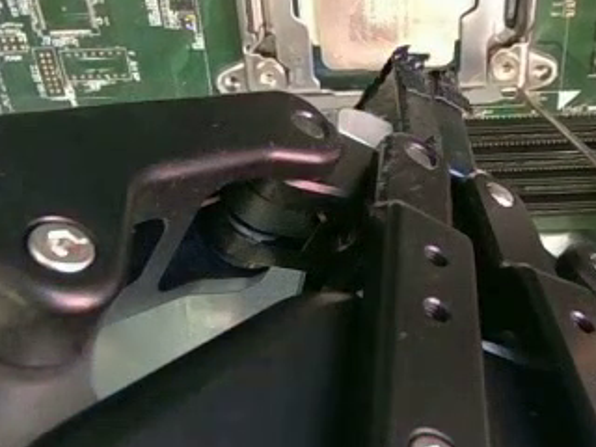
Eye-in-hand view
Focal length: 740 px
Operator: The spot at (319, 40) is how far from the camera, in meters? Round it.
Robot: 0.21
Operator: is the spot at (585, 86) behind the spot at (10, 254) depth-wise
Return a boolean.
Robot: true
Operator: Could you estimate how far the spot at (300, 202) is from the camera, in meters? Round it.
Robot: 0.11
